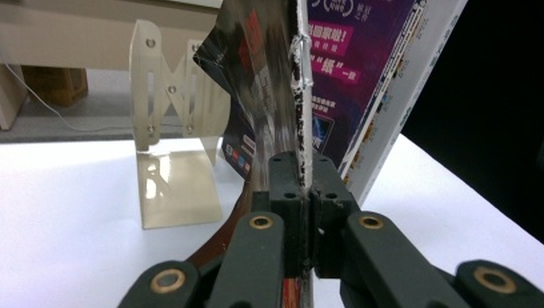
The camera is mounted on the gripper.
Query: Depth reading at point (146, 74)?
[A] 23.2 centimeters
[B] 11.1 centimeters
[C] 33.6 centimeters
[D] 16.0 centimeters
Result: [C] 33.6 centimeters
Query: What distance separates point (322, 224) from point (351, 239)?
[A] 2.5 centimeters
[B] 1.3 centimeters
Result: [B] 1.3 centimeters
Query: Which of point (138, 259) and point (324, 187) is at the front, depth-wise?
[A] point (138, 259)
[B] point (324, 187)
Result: [B] point (324, 187)
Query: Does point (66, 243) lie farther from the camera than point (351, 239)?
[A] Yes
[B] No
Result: [A] Yes
